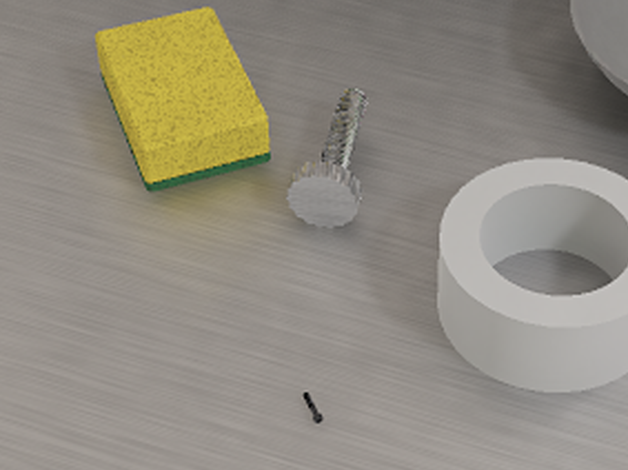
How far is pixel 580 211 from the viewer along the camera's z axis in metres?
0.76

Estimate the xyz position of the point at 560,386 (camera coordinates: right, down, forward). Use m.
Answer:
(0.118, 0.073, 0.719)

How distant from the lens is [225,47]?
2.828 ft

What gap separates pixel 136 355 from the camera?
75.0 centimetres

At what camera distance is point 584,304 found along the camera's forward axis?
0.70 metres

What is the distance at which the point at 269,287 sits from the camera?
77.8 centimetres

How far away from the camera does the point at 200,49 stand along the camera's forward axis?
86.1 centimetres

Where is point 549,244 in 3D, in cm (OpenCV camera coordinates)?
(12.4, 0.6, 78.6)

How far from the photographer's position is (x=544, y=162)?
0.77 metres

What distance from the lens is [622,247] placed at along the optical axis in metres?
0.75

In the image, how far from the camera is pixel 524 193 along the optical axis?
75.7 cm

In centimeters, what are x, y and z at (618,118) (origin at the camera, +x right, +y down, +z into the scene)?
(17.6, -6.7, 85.9)
